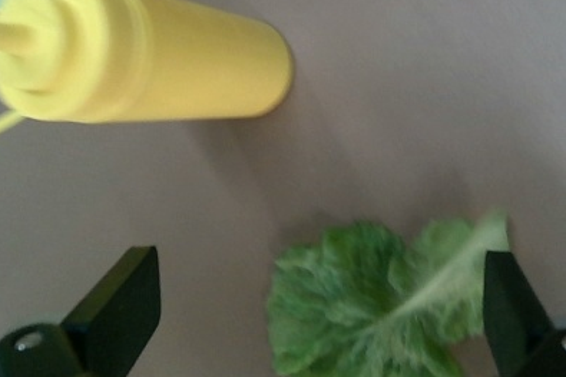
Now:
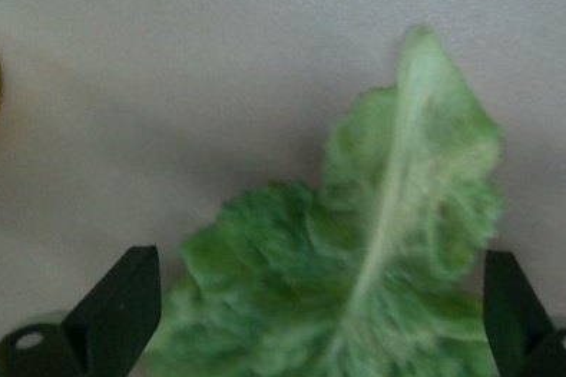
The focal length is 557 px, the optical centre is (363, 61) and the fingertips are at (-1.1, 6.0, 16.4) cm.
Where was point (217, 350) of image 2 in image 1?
[311, 290]
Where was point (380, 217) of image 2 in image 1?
[428, 285]
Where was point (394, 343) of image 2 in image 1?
[397, 350]
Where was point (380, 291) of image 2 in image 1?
[406, 320]
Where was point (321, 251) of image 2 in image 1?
[389, 280]
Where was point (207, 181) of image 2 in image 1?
[354, 205]
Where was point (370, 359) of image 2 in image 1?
[381, 348]
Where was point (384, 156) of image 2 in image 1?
[448, 258]
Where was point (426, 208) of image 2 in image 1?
[453, 297]
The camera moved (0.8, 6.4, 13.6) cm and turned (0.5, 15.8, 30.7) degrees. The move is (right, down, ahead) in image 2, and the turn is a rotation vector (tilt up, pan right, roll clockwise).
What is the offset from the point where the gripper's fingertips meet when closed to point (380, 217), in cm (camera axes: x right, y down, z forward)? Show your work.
Same point in image 1: (428, 285)
Lens distortion: small
Corrected for the turn = (428, 285) rotated by (-0.5, -15.8, -30.7) degrees = (386, 262)
Parallax in y = 262 - 217 = 45 px
Pixels from centre = 262 - 61 = 201 px
Depth = (focal length × move down - pixels from centre × move ahead) / parallax = (557 × 6.4 - 201 × 13.6) / 45 = (3564.8 - 2733.6) / 45 = 831.2 / 45 = 18.5 cm
Right of the camera = (x - centre x) × depth / focal length = (380 - 363) × 18.5 / 557 = 0.6 cm
Down from the camera = (y - centre y) × depth / focal length = (217 - 61) × 18.5 / 557 = 5.2 cm
Offset = (right, down, depth) - fingertips = (0.6, 5.2, 18.5) - (-1.1, 6.0, 16.4) = (1.7, -0.8, 2.1) cm
If I closed now, would that point be between the fingertips? no
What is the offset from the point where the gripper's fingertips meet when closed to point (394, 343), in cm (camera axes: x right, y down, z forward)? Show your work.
Same point in image 1: (397, 350)
Lens distortion: small, but the point shifts too little to triangulate reliably
Estimated depth ≈ 18.2 cm
Right of the camera = (x - centre x) × depth / focal length = (394 - 363) × 18.2 / 557 = 1.0 cm
Down from the camera = (y - centre y) × depth / focal length = (343 - 61) × 18.2 / 557 = 9.2 cm
Offset = (right, down, depth) - fingertips = (1.0, 9.2, 18.2) - (-1.1, 6.0, 16.4) = (2.1, 3.2, 1.8) cm
If I closed now, would that point be between the fingertips? no
